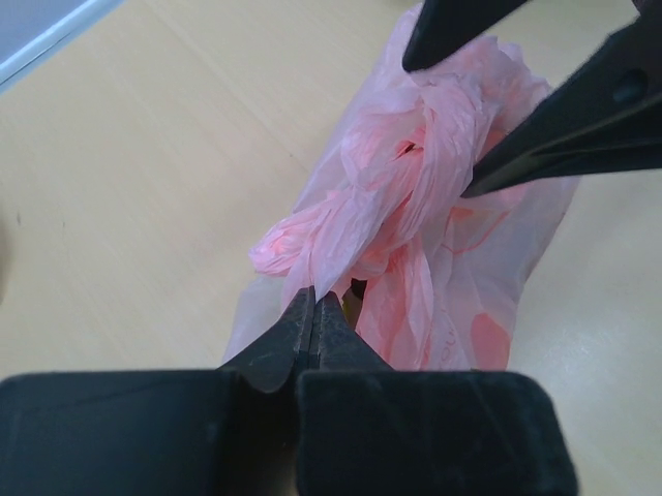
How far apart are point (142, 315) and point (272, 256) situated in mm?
257

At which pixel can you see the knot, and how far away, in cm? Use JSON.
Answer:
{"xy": [419, 155], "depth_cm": 14.4}

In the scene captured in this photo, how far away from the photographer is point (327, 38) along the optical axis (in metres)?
0.420

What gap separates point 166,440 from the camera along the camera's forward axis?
0.030 metres

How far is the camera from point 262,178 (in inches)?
15.22

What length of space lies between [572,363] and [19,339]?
0.485 meters

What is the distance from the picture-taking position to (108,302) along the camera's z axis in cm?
37.4

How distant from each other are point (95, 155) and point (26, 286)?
0.147 metres

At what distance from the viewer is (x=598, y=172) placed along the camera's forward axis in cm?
14.0

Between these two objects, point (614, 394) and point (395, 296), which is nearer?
point (395, 296)

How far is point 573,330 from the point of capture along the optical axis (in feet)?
1.038

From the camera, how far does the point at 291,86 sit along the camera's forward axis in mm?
410

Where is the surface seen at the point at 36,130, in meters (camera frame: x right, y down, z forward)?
(-0.326, -0.135, 0.439)

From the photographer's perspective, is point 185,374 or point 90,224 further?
point 90,224

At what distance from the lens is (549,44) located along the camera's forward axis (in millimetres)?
385

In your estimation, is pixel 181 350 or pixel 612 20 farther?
pixel 612 20

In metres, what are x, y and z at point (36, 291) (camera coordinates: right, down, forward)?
(-0.287, 0.037, 0.387)

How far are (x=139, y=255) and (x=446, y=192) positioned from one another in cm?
32.7
